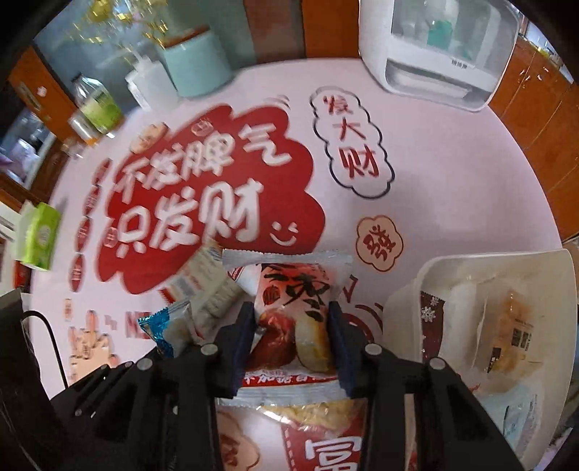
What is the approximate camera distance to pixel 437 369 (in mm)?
59

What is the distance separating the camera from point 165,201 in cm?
24.0

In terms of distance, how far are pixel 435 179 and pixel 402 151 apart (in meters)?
0.053

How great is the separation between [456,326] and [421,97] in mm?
351

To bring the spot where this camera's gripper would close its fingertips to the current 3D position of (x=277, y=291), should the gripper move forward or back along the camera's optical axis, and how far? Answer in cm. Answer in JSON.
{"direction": "back", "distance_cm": 2.6}

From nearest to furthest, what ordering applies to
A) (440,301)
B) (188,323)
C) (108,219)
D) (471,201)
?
(188,323), (440,301), (471,201), (108,219)

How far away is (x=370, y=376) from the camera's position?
2.56 inches

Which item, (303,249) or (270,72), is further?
(270,72)

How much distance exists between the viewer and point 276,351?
91 millimetres

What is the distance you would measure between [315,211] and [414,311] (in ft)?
0.460

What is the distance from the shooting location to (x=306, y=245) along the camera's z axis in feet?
0.670

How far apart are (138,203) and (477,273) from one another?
38.6 cm

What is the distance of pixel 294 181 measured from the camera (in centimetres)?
22.8

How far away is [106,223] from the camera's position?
0.246 metres

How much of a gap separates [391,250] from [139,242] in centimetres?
28.4

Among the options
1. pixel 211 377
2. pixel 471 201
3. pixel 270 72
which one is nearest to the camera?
pixel 211 377

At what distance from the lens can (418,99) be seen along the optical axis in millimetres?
262

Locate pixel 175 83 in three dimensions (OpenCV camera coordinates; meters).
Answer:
(-0.210, -0.303, 0.278)

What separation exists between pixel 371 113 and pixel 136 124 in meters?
0.445

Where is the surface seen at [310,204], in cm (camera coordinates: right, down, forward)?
(2.0, -4.5, 21.7)

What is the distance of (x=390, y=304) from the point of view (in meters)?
0.160

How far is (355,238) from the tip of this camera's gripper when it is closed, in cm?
10.5

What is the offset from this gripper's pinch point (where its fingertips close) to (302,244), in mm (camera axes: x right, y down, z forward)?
(10, -42, 76)

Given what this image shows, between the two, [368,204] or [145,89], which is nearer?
[368,204]

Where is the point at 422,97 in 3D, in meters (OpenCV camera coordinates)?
(0.224, -0.257, 0.258)

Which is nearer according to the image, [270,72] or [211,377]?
[211,377]

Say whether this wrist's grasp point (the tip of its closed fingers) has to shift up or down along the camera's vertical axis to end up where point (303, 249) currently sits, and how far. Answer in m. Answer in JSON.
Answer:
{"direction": "up", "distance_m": 0.037}
